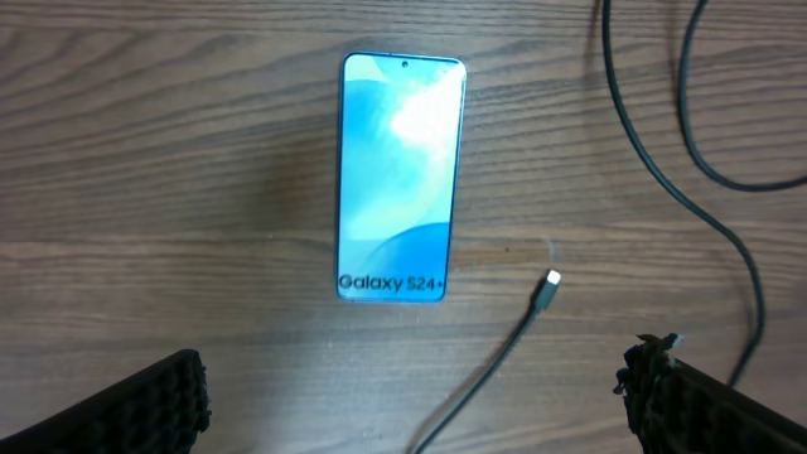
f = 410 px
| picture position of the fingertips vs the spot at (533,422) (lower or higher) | higher |
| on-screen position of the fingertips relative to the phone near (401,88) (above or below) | below |
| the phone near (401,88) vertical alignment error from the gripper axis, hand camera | 0.04m up |
